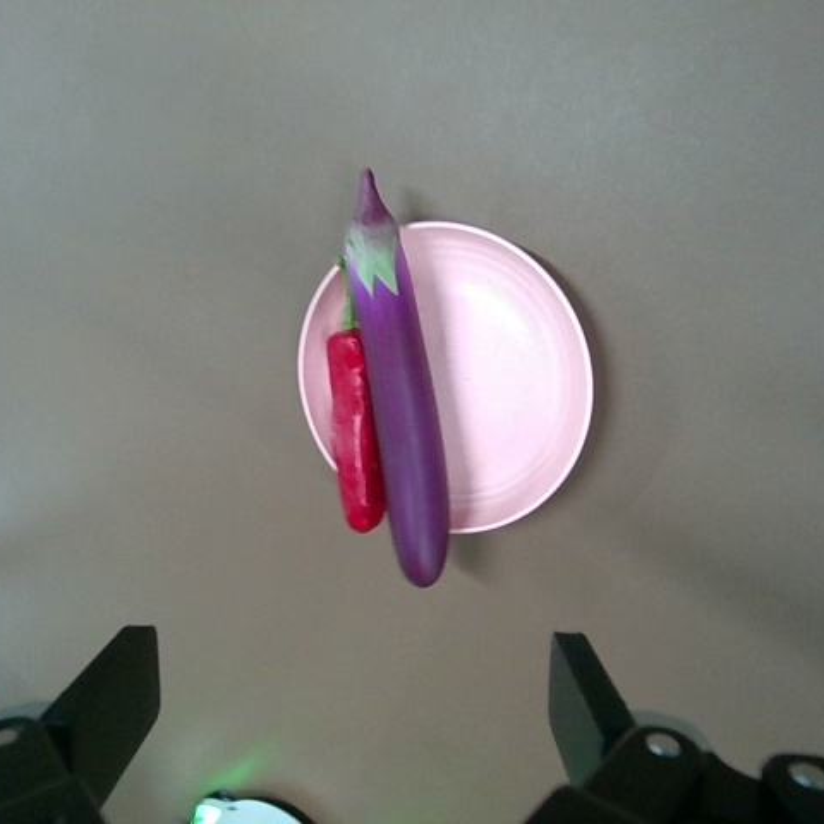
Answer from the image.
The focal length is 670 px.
- How much reach is still needed along the approach axis to get level with the purple eggplant?
[a] 235 mm
[b] 476 mm
- a
- Straight-line distance, gripper fingertips to the pink plate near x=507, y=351?
[a] 149 mm
[b] 527 mm
[c] 280 mm
- c
- What planar nudge makes the fingers point straight at the red chili?
- 18 mm left / 18 mm up
- Relative to the gripper's current aim, how far over and up or down is the purple eggplant?
[a] 14 mm right / 52 mm down
[b] 14 mm right / 52 mm up
- b
